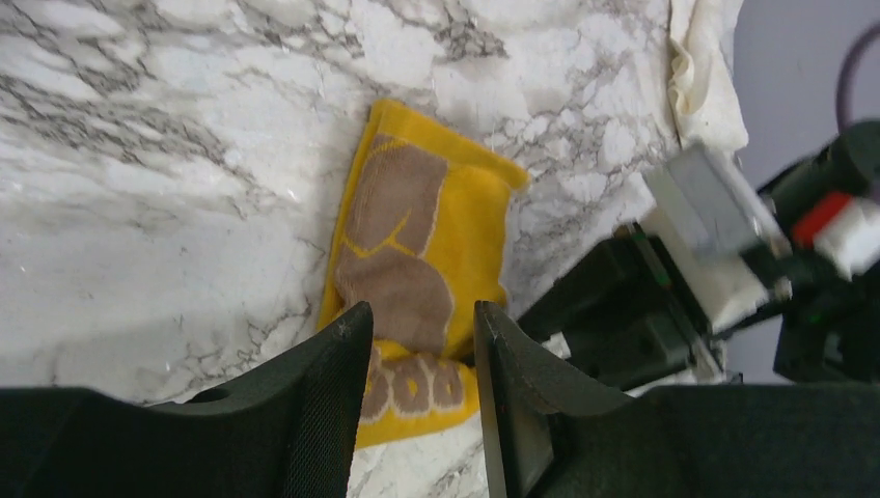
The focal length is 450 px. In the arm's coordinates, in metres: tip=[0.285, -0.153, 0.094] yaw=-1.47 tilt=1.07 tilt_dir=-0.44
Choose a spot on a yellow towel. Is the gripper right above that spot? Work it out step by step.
Yellow towel: at (432, 186)
Where the gripper would land: (300, 291)
Gap right in the picture ≈ 0.066 m
Gap up in the picture ≈ 0.053 m
Picture right, in the arm's axes = (cos(yaw), sin(yaw)) = (cos(-1.47), sin(-1.47)) = (0.101, -0.995)
Picture up, in the arm's axes = (-sin(yaw), cos(yaw)) = (0.995, 0.101)
Move = gap right * picture right + gap up * picture up = 0.066 * (0.101, -0.995) + 0.053 * (0.995, 0.101) = (0.059, -0.060) m
New position = tip + move = (0.285, -0.153) + (0.059, -0.060) = (0.344, -0.213) m
Length of the move = sqrt(0.059^2 + (-0.060)^2) = 0.084 m
Lined up (within 0.02 m)? 0.084 >= 0.02, so no
